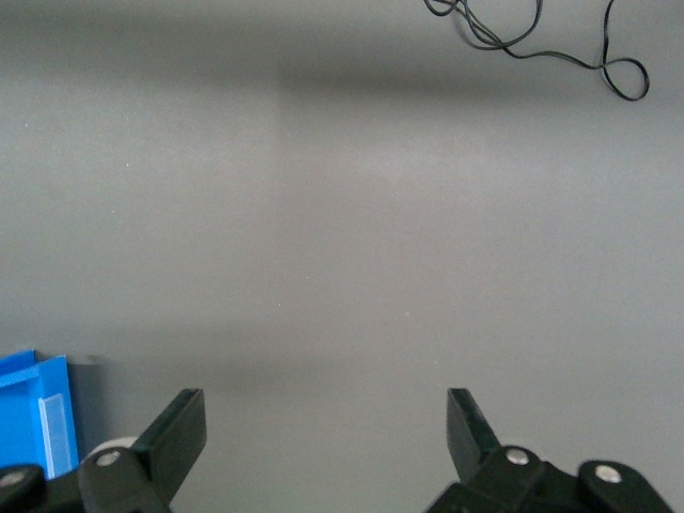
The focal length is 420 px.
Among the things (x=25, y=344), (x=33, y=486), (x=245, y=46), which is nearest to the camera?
(x=33, y=486)

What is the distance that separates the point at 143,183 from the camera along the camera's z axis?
1.935 feet

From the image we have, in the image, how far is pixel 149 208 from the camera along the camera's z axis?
1.950 feet

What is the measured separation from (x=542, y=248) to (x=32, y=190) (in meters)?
0.746

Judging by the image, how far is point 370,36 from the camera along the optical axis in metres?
0.569

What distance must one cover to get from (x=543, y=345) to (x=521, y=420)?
0.404 ft

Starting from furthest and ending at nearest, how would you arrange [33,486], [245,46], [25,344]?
[25,344] > [245,46] > [33,486]

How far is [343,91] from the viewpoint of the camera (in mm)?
578

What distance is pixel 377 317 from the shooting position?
617 millimetres

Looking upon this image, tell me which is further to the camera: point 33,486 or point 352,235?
point 352,235

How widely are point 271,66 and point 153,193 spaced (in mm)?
247

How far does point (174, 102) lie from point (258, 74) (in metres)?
0.124

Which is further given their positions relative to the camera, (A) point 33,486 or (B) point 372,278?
(B) point 372,278

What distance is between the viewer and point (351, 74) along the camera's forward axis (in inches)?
22.64

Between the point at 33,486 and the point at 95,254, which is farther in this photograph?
the point at 95,254

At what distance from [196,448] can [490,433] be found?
99 mm

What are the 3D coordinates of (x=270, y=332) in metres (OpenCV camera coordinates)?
(-0.110, 0.112, 0.618)

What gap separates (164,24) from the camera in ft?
1.852

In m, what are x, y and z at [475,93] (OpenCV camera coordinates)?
(0.183, -0.232, 0.579)

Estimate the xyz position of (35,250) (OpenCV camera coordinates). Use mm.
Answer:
(-453, -11, 600)

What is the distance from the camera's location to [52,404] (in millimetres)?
561

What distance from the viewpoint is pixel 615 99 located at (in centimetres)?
58.3

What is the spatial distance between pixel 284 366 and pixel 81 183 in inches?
15.60
